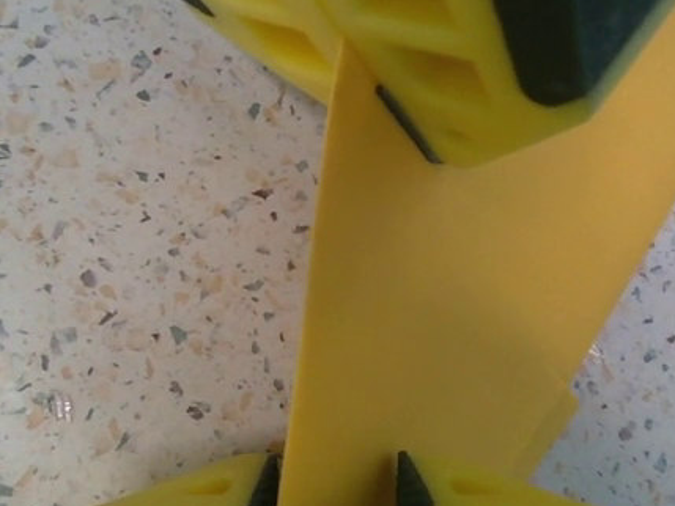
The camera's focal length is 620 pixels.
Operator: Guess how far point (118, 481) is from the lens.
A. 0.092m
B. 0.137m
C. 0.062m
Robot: A. 0.092m
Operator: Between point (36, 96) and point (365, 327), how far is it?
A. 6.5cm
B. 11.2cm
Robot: A. 6.5cm
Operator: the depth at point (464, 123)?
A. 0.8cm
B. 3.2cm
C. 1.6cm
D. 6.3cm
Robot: D. 6.3cm
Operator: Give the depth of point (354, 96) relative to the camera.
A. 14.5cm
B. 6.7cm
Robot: B. 6.7cm
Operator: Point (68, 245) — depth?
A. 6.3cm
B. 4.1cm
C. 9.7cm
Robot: C. 9.7cm
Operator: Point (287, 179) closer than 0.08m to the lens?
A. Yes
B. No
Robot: B. No
